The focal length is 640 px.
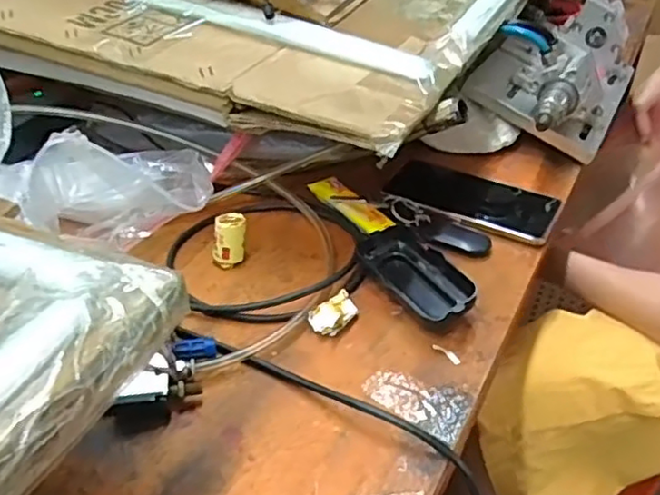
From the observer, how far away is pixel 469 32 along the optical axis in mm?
605

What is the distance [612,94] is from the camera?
0.792 m

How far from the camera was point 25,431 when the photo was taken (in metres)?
0.258

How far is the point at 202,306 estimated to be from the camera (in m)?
0.508

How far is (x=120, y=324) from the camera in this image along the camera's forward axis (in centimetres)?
30.4

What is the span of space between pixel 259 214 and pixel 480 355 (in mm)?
249

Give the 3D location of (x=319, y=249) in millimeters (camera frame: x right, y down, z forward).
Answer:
(-9, 2, 567)

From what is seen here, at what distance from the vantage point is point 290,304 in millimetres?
517

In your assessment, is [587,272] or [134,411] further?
[587,272]

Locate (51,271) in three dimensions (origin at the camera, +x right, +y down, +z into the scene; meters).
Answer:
(-0.135, 0.012, 0.321)

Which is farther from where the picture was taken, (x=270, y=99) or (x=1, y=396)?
(x=270, y=99)

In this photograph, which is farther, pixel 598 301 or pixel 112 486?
pixel 598 301

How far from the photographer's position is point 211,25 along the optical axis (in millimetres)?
616

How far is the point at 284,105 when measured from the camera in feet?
1.706

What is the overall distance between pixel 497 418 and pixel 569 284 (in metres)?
0.178

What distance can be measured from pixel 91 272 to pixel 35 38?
0.380 metres

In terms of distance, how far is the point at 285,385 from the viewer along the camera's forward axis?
0.447m

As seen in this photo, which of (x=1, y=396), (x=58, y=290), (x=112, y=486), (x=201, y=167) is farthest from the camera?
(x=201, y=167)

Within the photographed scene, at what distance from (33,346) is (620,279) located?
52.4 cm

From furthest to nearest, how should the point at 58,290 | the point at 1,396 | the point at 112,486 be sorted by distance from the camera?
the point at 112,486, the point at 58,290, the point at 1,396

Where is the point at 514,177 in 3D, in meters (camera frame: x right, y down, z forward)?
(0.191, -0.072, 0.658)

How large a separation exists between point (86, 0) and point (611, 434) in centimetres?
66.5

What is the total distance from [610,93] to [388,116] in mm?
430
